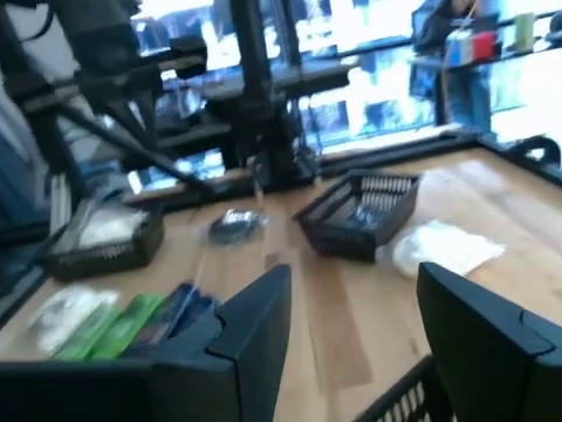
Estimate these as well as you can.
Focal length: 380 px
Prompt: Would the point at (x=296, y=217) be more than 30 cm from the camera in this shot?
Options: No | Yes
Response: Yes

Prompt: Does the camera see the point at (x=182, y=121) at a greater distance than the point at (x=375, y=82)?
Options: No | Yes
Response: No

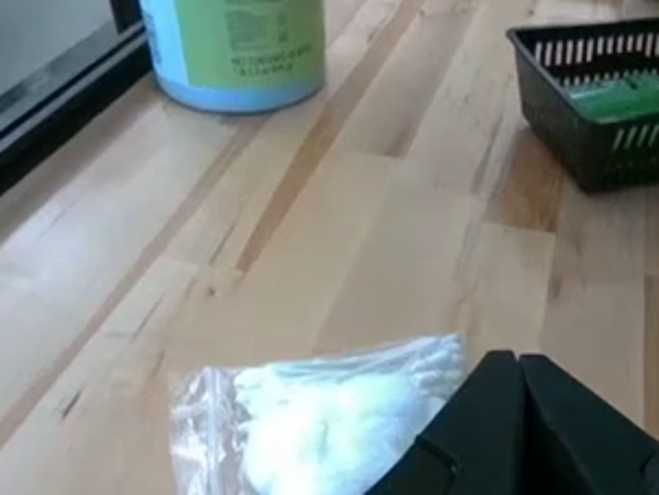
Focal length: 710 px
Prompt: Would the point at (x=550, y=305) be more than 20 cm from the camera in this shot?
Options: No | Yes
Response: Yes

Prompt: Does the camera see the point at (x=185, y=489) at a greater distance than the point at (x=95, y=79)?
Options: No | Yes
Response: No

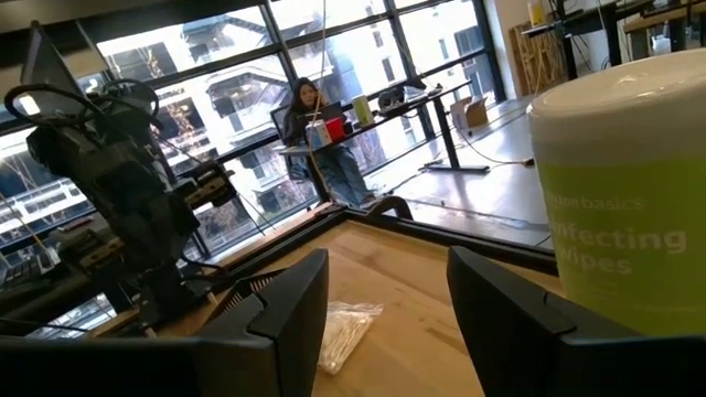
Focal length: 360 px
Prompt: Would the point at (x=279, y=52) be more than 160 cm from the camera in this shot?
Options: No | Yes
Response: Yes

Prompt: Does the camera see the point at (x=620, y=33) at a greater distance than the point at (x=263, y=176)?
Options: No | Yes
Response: No

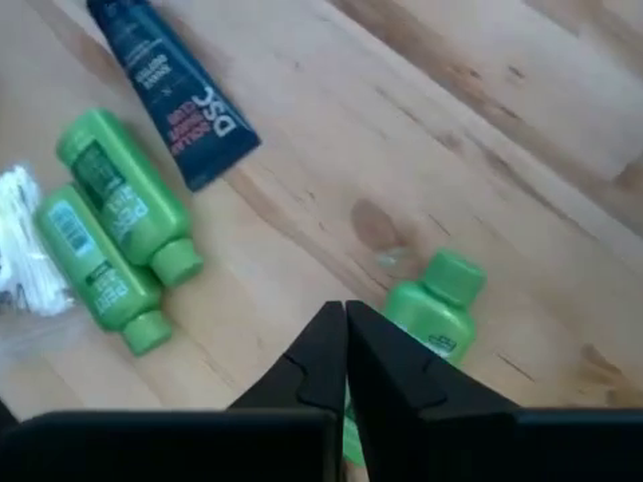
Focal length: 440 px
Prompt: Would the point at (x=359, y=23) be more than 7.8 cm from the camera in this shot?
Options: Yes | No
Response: Yes

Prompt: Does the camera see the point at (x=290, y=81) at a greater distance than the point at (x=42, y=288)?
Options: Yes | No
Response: No

